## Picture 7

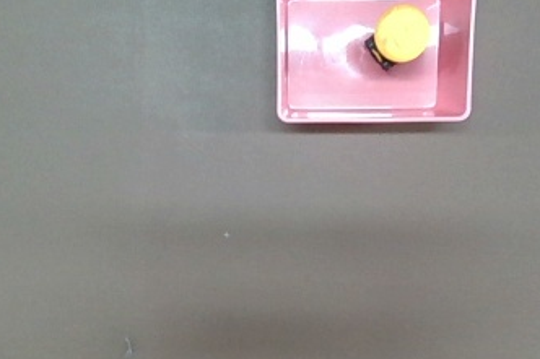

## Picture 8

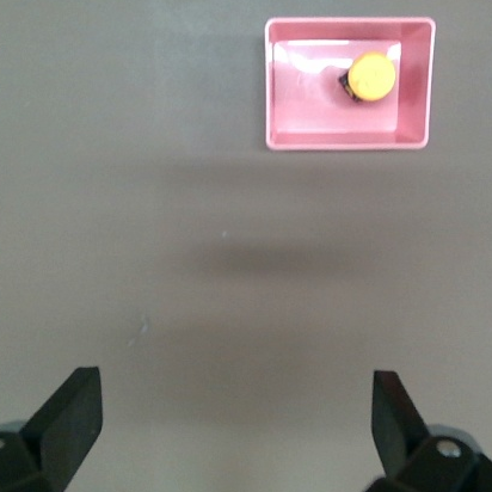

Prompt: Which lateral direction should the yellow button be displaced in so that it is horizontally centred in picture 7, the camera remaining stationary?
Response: left

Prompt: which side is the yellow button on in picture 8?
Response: right

